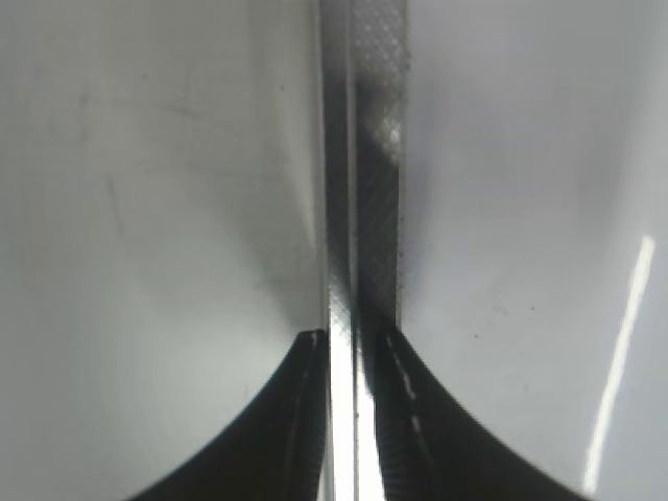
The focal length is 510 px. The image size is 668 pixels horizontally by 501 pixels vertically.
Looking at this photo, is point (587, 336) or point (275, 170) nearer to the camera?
point (275, 170)

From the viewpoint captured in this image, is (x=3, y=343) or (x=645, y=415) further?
(x=645, y=415)

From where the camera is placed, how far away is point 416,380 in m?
0.09

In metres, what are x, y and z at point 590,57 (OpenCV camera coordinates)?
(0.053, -0.036, 0.106)

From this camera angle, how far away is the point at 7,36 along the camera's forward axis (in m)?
0.10

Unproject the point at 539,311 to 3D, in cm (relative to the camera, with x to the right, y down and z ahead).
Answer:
(5.0, 1.9, 12.5)

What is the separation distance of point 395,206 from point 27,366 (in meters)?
0.09

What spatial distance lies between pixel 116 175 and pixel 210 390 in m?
0.06

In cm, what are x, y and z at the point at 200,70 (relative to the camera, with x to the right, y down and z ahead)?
(-2.6, -3.2, 10.1)

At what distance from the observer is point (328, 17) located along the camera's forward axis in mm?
92

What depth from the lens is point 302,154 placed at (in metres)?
0.10

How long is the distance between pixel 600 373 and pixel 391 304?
0.06 m

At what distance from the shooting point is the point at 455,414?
0.268ft

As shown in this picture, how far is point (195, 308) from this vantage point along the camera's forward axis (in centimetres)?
12.0

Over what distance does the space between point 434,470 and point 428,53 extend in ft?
0.24

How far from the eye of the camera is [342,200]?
0.343 feet

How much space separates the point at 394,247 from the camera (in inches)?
4.30

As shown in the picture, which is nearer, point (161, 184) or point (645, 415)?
point (161, 184)

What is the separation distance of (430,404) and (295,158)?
0.05 meters

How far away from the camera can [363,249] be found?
108 millimetres

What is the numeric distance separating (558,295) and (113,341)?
10.6 cm
